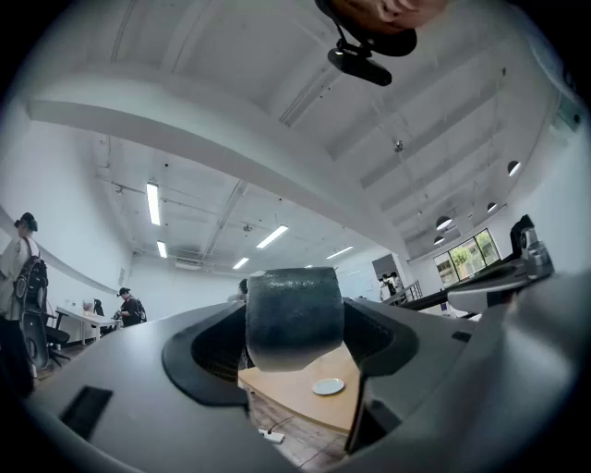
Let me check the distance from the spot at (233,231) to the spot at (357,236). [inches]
Looks like 189.7 inches.
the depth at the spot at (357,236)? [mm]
Roughly 5594 millimetres from the viewpoint.
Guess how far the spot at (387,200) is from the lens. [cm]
It's 372.8 centimetres away.
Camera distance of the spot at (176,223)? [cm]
Depth: 310.7 centimetres.
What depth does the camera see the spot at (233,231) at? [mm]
Roughly 4094 millimetres from the viewpoint.
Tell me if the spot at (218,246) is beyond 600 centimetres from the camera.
No
